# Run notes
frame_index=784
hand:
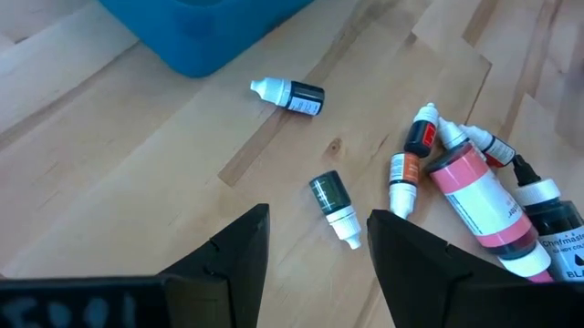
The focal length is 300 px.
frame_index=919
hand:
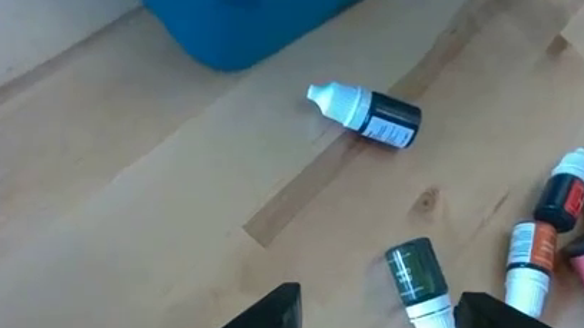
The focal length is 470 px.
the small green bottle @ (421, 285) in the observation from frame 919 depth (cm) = 18
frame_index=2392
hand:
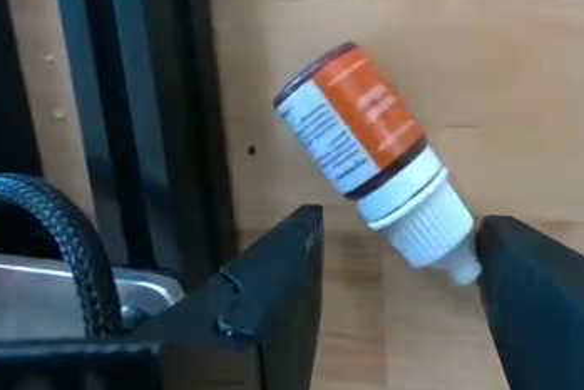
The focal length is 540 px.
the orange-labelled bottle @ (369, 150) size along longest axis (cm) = 5
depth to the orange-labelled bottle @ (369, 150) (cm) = 9
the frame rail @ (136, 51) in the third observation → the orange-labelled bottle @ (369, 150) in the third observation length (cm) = 5
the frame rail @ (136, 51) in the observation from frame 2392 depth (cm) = 11
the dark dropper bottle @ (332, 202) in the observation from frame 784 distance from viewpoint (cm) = 18
